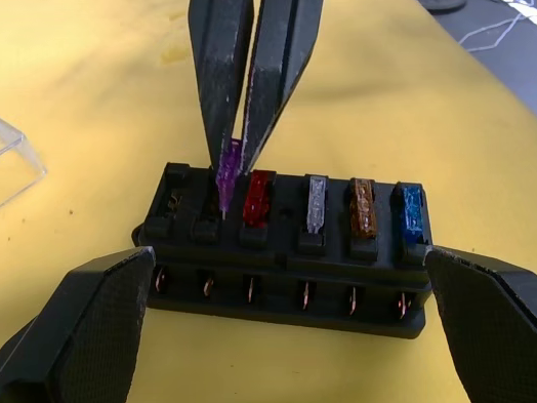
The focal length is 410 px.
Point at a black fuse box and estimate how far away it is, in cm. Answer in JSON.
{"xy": [229, 269], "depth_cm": 12.5}
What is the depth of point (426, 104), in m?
0.20
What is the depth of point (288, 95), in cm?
11.1
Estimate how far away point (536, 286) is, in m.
0.07
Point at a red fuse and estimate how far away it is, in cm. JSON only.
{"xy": [256, 203], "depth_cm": 12.5}
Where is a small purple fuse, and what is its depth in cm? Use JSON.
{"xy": [232, 156], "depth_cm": 11.4}
